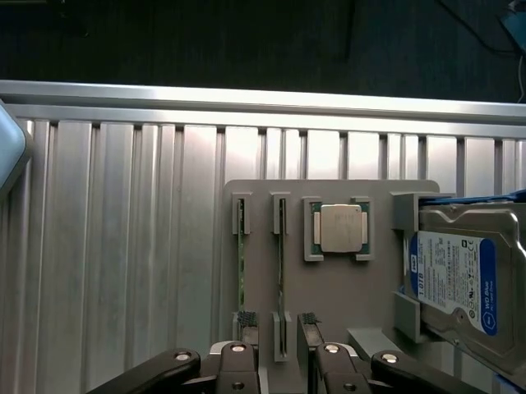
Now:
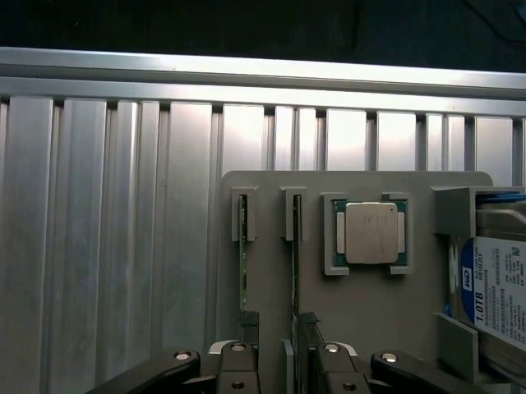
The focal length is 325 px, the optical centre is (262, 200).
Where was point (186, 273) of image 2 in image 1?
[196, 260]
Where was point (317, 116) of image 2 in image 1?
[300, 135]
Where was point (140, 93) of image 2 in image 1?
[160, 118]
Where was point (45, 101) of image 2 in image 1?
[85, 124]
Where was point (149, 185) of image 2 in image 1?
[167, 191]
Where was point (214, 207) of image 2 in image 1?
[219, 207]
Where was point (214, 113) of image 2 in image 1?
[218, 134]
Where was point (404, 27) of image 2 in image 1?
[396, 38]
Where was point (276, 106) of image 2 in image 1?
[267, 128]
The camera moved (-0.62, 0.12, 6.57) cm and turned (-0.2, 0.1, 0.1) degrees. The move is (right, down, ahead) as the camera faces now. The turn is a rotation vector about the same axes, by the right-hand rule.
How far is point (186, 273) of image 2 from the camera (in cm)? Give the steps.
In image 1: (196, 260)
Lens distortion: small
With the camera's turn undone = (196, 260) rotated by (0.2, -0.1, -0.1) degrees = (196, 259)
Shift in y = 259 - 273 = -14 px
Pixels from centre = 259 - 200 = 59 px
Depth = (focal length * move down - pixels from centre * move ahead) / shift = (325 * 0.12 - 59 * 6.57) / (-14) = (39 - 387.63) / (-14) = -348.63 / (-14) = 24.9 cm
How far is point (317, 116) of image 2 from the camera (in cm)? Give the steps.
In image 1: (300, 135)
Lens distortion: small
With the camera's turn undone = (300, 135) rotated by (0.2, -0.1, -0.1) degrees = (299, 134)
Shift in x = 299 - 317 = -18 px
Pixels from centre = 299 - 262 = 37 px
Depth = (focal length * move right - pixels from centre * move ahead) / shift = (325 * (-0.62) - 37 * 6.57) / (-18) = (-201.5 - 243.09) / (-18) = -444.59 / (-18) = 24.7 cm
